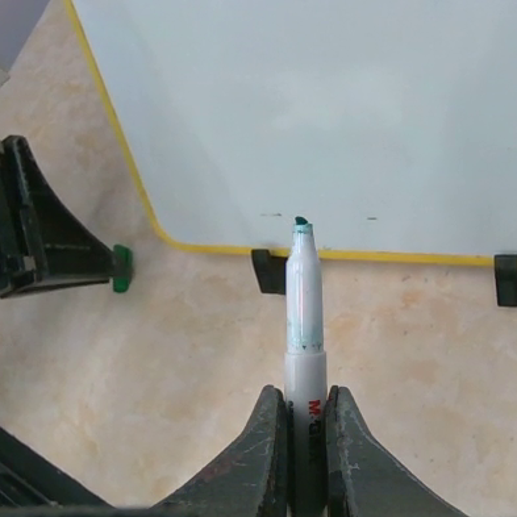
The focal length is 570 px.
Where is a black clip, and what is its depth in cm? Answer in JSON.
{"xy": [269, 263], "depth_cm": 37.2}
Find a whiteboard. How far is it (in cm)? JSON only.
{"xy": [470, 130], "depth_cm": 27.8}
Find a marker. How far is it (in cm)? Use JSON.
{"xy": [307, 380], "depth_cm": 12.7}
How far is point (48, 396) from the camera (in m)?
0.466
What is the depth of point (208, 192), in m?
0.374
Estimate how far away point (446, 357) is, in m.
0.339
